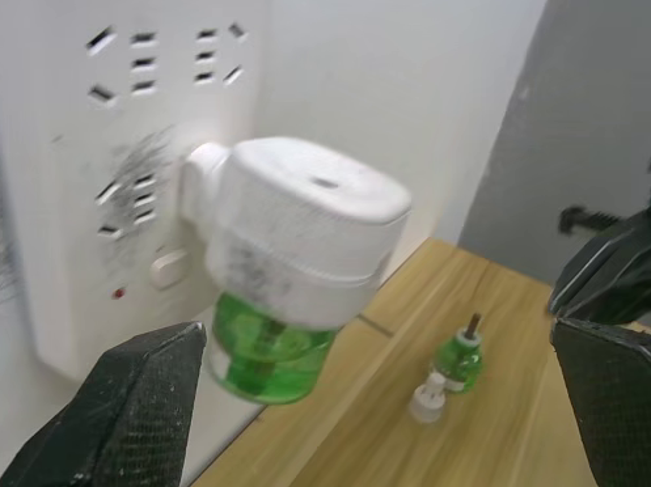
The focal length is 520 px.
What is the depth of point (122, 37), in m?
0.120
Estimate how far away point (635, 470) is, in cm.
7.5
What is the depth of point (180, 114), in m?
0.145
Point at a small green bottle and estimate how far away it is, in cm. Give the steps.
Location: (459, 359)
Endpoints: (450, 338), (479, 370)
Size in pixels = sqrt((479 - 450)^2 + (370 - 338)^2) = 43 px
Real size: about 3.8 cm
Distance from the camera = focal length * real size / size in pixels = 520 * 3.8 / 43 = 46.0 cm
